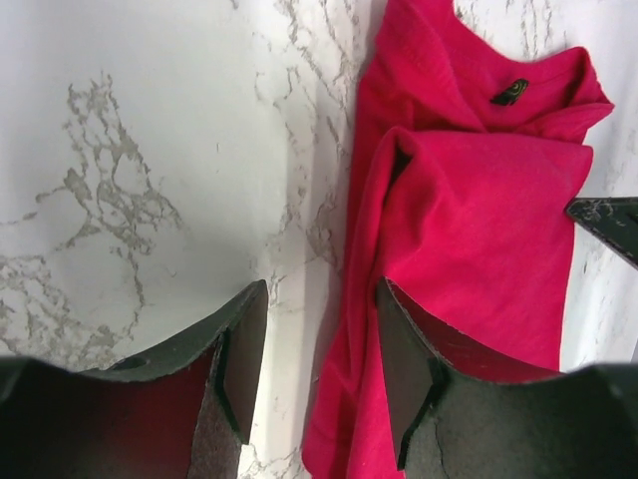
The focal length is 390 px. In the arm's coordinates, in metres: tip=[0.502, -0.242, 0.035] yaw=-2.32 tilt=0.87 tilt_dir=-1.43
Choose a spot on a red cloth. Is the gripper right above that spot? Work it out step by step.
Red cloth: pixel (471, 232)
Going straight down, the gripper lands at: (295, 277)
Offset right in the picture ≈ 0.083 m
Offset up in the picture ≈ 0.013 m
Picture right, in the arm's axes = (cos(yaw), sin(yaw)) = (cos(-2.32), sin(-2.32)) = (-0.681, -0.732)
Picture up, in the arm's axes = (-sin(yaw), cos(yaw)) = (0.732, -0.681)
Move = offset right · picture right + offset up · picture up = 0.083 · (-0.681, -0.732) + 0.013 · (0.732, -0.681) = (-0.047, -0.070) m
New position = tip + move = (0.502, -0.242) + (-0.047, -0.070) = (0.455, -0.312) m
Length of the move = √((-0.047)² + (-0.070)²) = 0.084 m
Lined up (within 0.02 m)? 0.084 ≥ 0.02, so no
